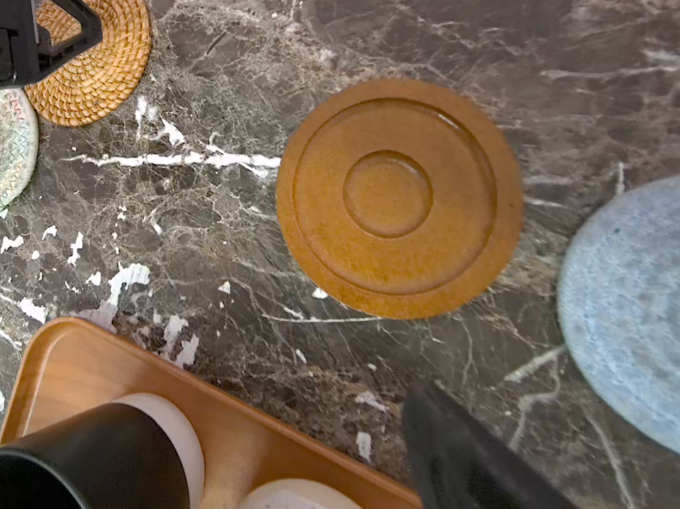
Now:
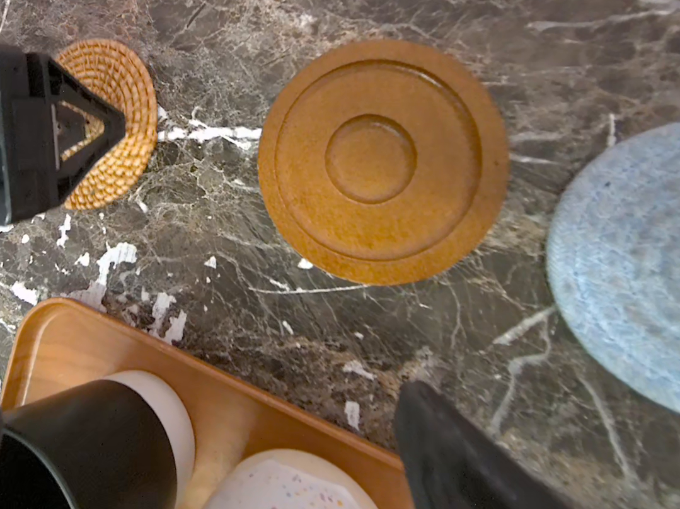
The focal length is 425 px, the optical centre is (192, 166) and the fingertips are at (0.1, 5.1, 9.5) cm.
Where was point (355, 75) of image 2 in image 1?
[374, 111]
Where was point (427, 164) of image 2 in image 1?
[443, 201]
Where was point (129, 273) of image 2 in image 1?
[141, 294]
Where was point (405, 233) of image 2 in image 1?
[421, 269]
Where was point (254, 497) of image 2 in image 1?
out of view
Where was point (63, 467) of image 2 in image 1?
[82, 487]
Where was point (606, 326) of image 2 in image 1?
[615, 368]
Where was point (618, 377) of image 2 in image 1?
[626, 419]
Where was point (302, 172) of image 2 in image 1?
[319, 203]
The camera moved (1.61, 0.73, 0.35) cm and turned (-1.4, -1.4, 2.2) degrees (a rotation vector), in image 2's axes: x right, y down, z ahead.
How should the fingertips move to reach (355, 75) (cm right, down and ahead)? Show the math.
In image 1: (374, 111)
Lens distortion: small
Without the rotation = (374, 111) rotated by (1.4, 1.4, -2.2) degrees = (385, 92)
Parallax in x = 385 - 355 = 30 px
Pixels from centre = 385 - 192 = 193 px
Depth = (focal length * move right - pixels from centre * move ahead) / parallax = (425 * 1.61 - 193 * 0.35) / 30 = (684.25 - 67.55) / 30 = 616.7 / 30 = 20.6 cm
Right of the camera ≈ 7.8 cm
Down from the camera ≈ -4.1 cm
From the fingertips = (right, down, depth) - fingertips = (7.8, -4.1, 20.6) - (0.1, 5.1, 9.5) = (7.7, -9.2, 11.1) cm
Would closing now pinch that exact spot? no
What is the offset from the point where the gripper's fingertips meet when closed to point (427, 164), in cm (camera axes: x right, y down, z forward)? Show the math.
In image 1: (443, 201)
Lens distortion: small
Without the rotation = (443, 201) rotated by (1.4, 1.4, -2.2) degrees = (458, 181)
Parallax in x = 458 - 427 = 31 px
Pixels from centre = 458 - 192 = 266 px
Depth = (focal length * move right - pixels from centre * move ahead) / parallax = (425 * 1.61 - 266 * 0.35) / 31 = (684.25 - 93.1) / 31 = 591.15 / 31 = 19.1 cm
Right of the camera = (x - centre x) * depth / focal length = (427 - 192) * 19.1 / 425 = 10.6 cm
Down from the camera = (y - centre y) * depth / focal length = (164 - 166) * 19.1 / 425 = -0.1 cm
From the fingertips = (right, down, depth) - fingertips = (10.6, -0.1, 19.1) - (0.1, 5.1, 9.5) = (10.5, -5.2, 9.6) cm
Would closing now pinch that exact spot? no
